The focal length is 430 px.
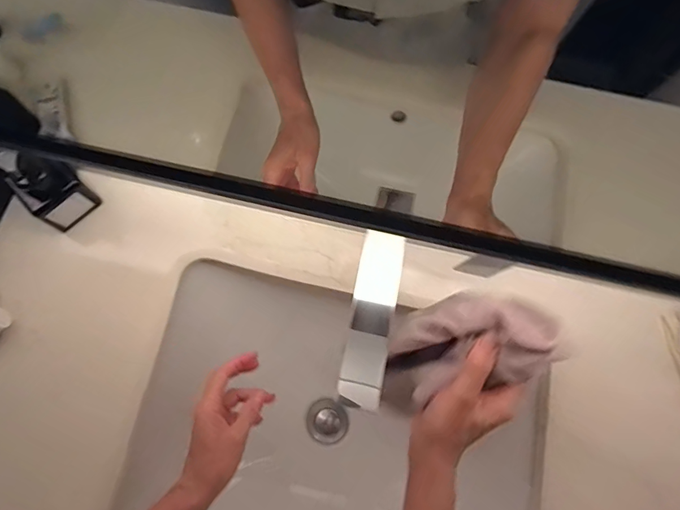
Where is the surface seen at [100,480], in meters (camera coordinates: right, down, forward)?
(-0.274, 0.258, 0.462)

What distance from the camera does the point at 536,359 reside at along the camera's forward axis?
1.148 ft

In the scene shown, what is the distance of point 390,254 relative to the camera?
0.39m

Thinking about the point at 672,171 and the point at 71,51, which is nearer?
the point at 71,51

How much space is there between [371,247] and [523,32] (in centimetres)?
28.6

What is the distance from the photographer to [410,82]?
649 millimetres

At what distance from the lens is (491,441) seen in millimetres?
663

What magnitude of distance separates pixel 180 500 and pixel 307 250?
11.77 inches

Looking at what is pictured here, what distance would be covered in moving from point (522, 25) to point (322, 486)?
1.939 ft

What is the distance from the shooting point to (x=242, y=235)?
0.54 meters

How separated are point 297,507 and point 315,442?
0.09 meters

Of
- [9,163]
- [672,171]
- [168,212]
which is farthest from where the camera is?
[672,171]

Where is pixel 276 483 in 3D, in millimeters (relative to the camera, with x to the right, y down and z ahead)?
(-87, 307, 567)

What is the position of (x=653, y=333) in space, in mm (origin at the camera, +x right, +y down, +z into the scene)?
(390, 98, 579)

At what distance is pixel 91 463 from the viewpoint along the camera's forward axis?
1.541ft

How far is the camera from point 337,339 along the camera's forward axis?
2.090 ft

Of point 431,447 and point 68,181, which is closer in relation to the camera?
point 431,447

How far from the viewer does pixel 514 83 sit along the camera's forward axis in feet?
1.50

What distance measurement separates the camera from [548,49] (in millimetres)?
468

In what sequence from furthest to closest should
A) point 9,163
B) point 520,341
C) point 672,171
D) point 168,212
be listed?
1. point 672,171
2. point 168,212
3. point 9,163
4. point 520,341

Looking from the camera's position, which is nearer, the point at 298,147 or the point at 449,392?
the point at 449,392

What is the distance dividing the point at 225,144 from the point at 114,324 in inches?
11.23

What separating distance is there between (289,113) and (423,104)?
0.25 meters
